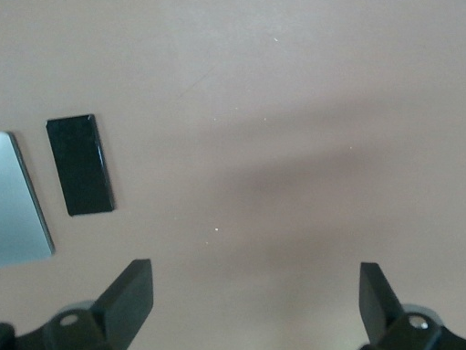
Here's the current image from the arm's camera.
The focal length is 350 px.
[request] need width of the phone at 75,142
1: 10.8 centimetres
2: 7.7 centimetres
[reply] 2
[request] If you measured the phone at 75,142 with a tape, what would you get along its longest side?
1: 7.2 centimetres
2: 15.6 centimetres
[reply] 2
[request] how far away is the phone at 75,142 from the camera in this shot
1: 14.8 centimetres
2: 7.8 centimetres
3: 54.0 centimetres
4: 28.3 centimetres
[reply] 3
